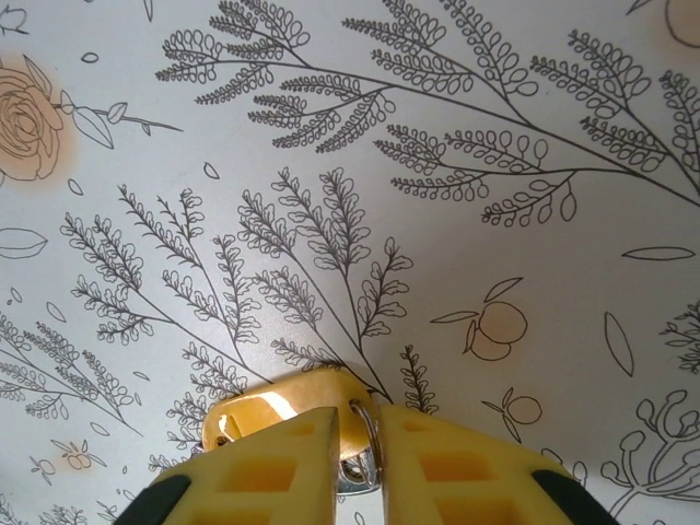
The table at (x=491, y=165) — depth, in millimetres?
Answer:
Approximately 78 mm.
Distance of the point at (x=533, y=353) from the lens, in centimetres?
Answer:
Approximately 8.6 cm.
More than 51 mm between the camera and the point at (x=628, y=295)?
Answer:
Yes.
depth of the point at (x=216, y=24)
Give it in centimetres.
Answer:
Approximately 8.3 cm.
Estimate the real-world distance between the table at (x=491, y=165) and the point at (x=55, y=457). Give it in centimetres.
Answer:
Approximately 15.3 cm.
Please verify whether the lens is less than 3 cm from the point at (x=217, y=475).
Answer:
No.
